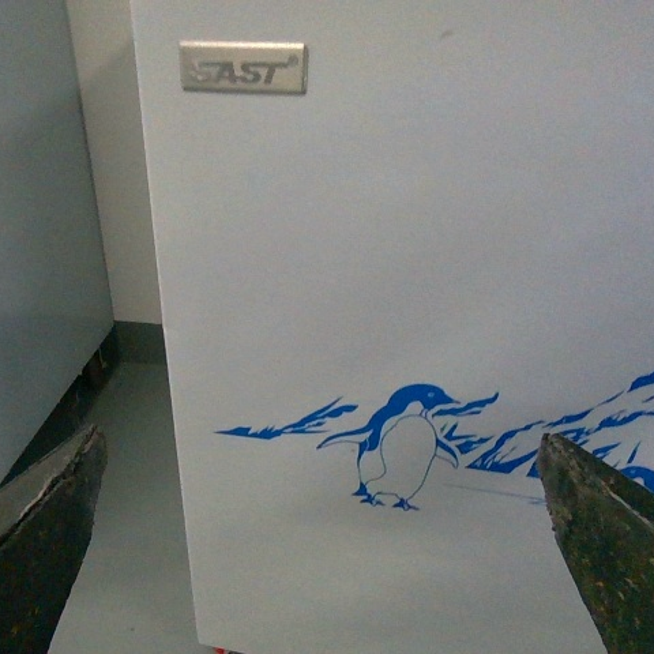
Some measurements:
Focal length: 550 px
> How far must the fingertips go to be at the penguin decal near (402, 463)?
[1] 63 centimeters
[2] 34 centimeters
[2] 34 centimeters
